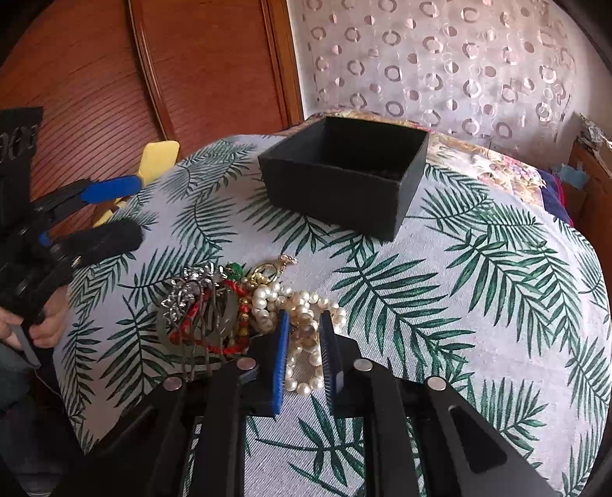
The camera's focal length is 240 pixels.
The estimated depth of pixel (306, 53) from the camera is 165 cm.
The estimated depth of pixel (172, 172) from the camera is 36 cm.
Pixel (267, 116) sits 115 cm from the camera.
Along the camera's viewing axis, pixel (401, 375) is 11 cm out.
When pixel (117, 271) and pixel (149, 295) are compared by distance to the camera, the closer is pixel (149, 295).
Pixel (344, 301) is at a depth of 15 cm.
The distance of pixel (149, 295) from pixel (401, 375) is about 21 cm.
